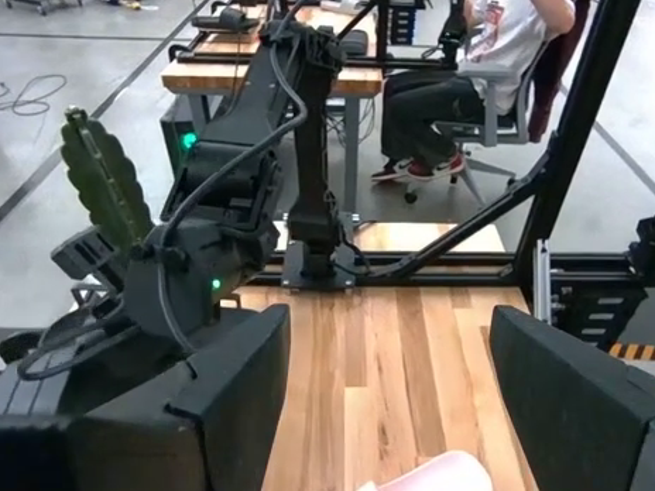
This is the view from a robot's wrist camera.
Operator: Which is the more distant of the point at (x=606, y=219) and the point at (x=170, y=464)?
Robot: the point at (x=606, y=219)
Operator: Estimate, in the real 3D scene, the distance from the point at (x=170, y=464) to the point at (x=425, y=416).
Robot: 2.1 ft
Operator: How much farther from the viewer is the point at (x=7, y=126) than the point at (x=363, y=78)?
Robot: 5.5 ft
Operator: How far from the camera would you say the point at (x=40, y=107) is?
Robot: 11.5 ft
